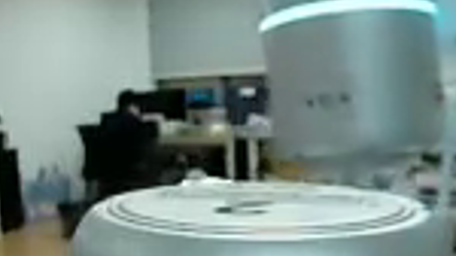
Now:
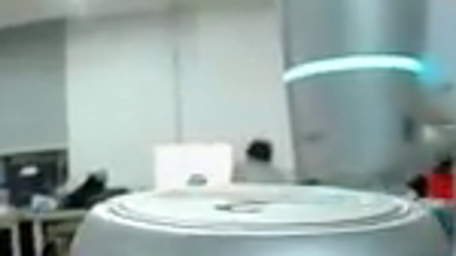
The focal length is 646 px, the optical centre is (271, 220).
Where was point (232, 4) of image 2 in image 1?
out of view
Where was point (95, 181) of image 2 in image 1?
hidden
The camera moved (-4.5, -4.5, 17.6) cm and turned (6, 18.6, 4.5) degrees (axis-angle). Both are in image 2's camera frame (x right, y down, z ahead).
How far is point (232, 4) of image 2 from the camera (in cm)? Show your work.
In image 1: out of view, so can't triangulate
Depth ~ 503.4 cm
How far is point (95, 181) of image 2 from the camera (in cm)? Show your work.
In image 1: hidden, so can't triangulate
Depth ~ 508.6 cm
